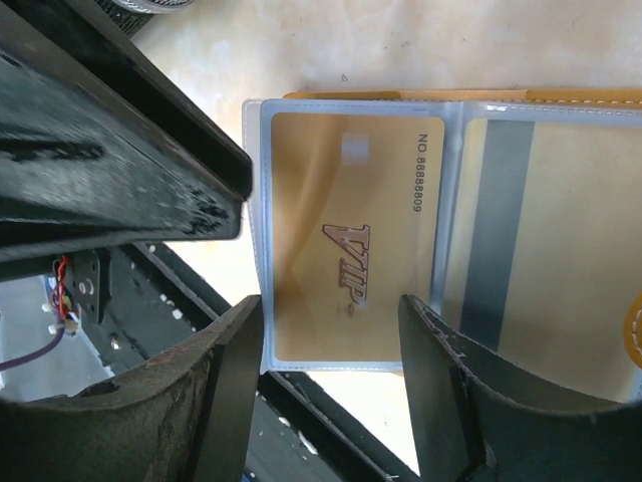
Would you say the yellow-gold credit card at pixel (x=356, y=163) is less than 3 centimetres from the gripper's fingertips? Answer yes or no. no
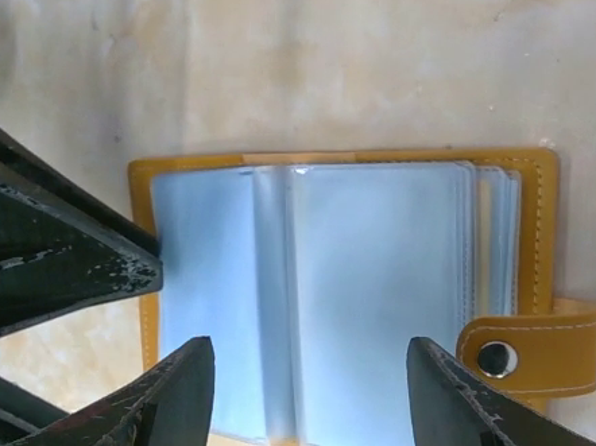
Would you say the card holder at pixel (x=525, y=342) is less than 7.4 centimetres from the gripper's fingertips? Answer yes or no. yes
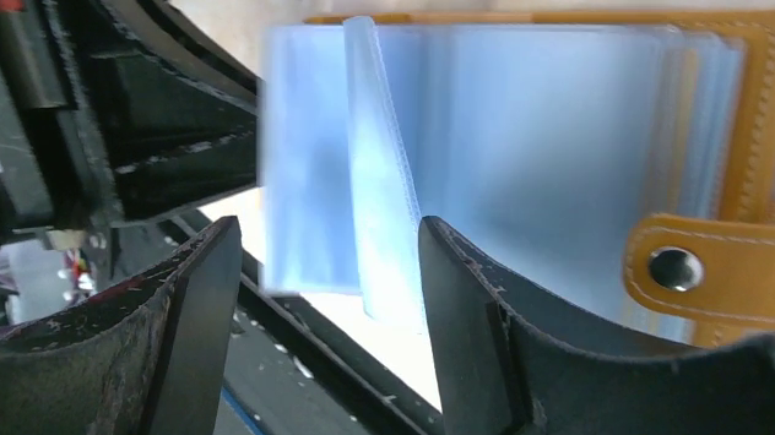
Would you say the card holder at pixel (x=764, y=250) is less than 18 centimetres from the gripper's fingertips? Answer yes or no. yes
